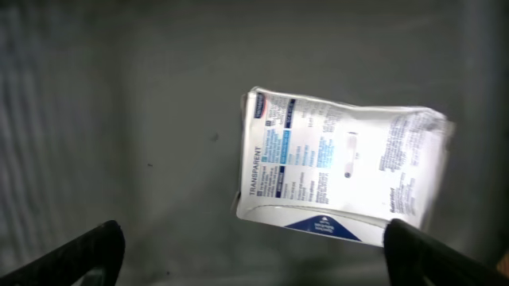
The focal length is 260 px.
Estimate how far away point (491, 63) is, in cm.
14.9
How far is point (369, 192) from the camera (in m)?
0.17
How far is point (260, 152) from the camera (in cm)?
16.8
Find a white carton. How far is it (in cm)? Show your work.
Location: (343, 160)
Edges: (242, 157), (439, 181)
Size in the image = √((439 - 242)² + (181 - 157)²) = 198 px
True size ≈ 12.7 cm
Distance from the camera = focal length · true size / size in the image = 260 · 12.7 / 198 = 16.7 cm
